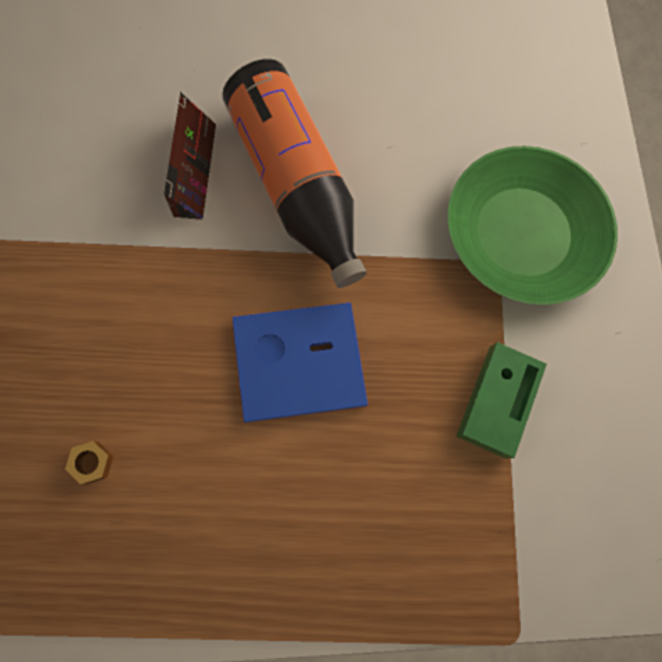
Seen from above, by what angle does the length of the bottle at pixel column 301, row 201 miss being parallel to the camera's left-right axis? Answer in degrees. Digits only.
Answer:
65
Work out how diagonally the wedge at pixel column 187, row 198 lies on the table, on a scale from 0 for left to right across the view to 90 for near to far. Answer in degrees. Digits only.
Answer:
86
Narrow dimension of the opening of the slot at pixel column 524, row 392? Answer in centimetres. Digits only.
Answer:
1.1
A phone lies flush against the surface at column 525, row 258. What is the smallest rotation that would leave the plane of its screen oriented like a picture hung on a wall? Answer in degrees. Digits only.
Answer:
90
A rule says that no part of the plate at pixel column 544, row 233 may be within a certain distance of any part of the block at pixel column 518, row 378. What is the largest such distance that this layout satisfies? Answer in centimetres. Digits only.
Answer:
4.3
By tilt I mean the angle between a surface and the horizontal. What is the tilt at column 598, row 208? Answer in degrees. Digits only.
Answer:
35
